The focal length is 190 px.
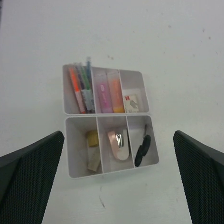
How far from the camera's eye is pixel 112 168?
0.388 m

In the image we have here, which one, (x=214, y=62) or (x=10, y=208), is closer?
(x=10, y=208)

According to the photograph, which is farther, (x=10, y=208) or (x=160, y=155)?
(x=160, y=155)

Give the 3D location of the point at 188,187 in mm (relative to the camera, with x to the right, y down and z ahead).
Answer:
(49, 49, 115)

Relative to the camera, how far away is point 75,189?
39.1 cm

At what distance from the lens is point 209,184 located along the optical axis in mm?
85

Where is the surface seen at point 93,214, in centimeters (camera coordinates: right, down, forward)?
(-3.8, 20.7, 37.4)

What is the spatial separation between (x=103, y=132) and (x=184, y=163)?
0.233m

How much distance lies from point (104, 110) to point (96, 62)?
0.150m

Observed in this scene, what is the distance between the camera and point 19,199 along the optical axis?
0.305 ft

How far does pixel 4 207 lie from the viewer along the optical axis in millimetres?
82

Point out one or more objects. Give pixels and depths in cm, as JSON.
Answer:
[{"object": "black-handled scissors", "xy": [142, 146], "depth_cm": 32.7}, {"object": "white worktop", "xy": [208, 70], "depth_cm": 43.9}]

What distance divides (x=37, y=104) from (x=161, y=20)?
1.278ft

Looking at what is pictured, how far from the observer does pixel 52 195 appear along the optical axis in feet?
1.288

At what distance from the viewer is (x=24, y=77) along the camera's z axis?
18.95 inches

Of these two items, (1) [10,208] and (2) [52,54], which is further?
(2) [52,54]

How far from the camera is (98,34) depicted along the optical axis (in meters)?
0.499

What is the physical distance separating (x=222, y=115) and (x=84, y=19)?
43.5cm
